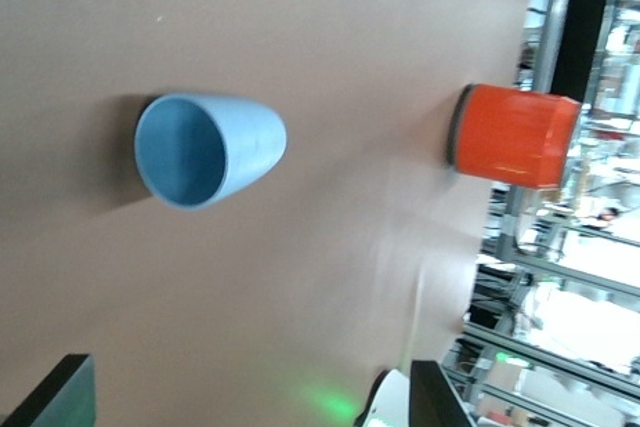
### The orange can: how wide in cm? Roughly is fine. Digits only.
20

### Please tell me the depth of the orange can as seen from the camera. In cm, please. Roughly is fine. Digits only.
93

